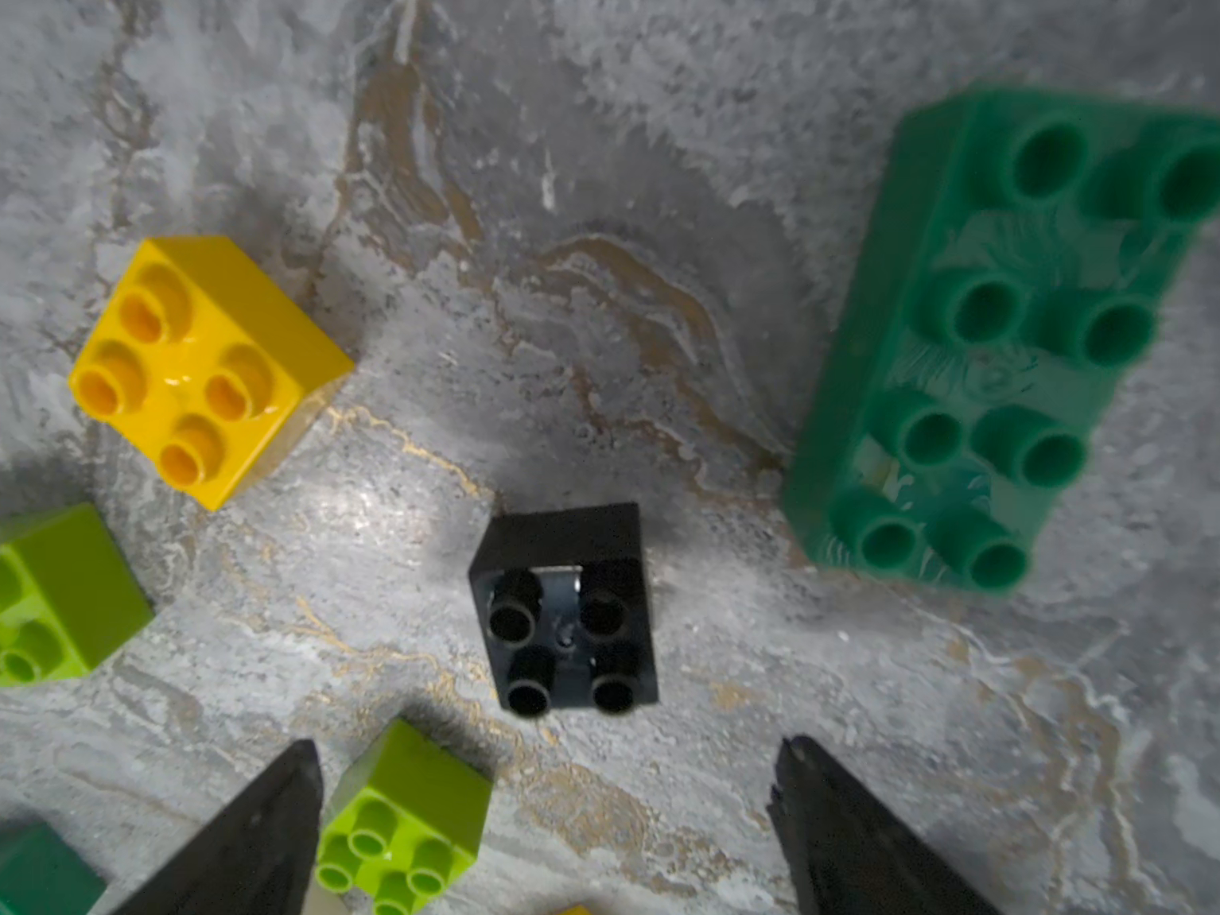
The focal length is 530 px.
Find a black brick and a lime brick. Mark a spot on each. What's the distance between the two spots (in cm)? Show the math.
Black brick: pixel (565, 610), depth ≈ 9.6 cm
Lime brick: pixel (402, 816), depth ≈ 12.2 cm
Gap across the image ≈ 6.3 cm
Depth gap = 12.2 − 9.6 = 2.6 cm
Total distance = √(gap across the image² + depth gap²) = √(6.3² + 2.6²) = 6.8 cm
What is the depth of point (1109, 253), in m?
0.072
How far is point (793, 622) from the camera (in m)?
0.115
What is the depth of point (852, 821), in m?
0.075
